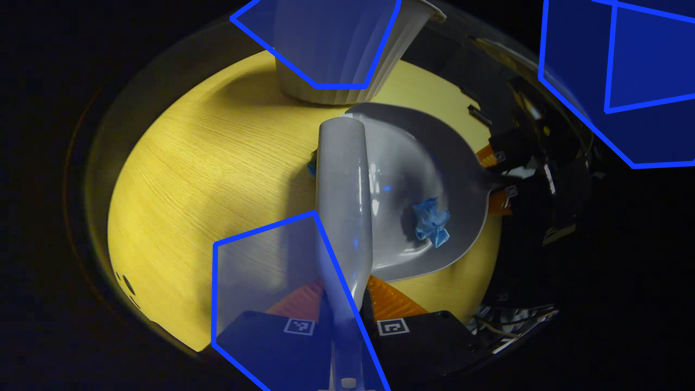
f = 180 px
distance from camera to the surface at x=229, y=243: 5.9 inches
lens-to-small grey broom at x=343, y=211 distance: 4.1 inches
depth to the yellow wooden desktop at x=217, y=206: 6.3 inches
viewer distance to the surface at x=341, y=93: 7.6 inches
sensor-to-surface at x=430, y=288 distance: 7.0 inches
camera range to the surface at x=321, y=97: 7.9 inches
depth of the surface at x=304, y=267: 6.2 inches
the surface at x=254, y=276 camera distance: 5.7 inches
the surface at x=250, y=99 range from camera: 8.7 inches
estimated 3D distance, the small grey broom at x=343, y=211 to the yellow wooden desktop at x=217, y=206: 6.2 inches
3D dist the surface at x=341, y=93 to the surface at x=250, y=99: 6.7 inches
